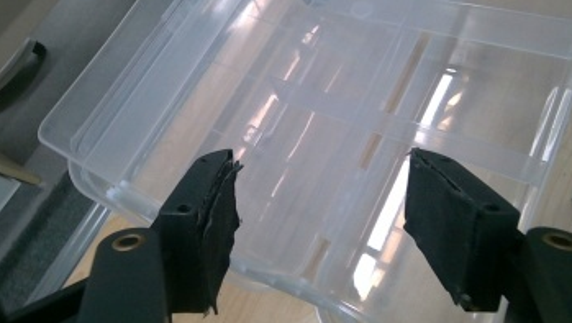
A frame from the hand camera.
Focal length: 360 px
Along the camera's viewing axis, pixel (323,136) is 359mm out.
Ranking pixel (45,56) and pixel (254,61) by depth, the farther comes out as pixel (45,56).
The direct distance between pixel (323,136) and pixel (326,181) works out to 47mm.
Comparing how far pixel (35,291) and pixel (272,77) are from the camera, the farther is pixel (35,291).
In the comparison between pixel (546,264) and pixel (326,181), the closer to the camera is pixel (546,264).
